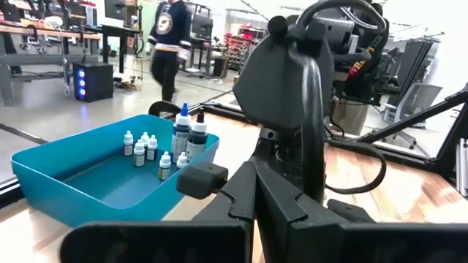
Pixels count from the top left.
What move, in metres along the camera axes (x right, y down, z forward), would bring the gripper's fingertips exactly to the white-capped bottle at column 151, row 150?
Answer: (-0.172, 0.013, 0.346)
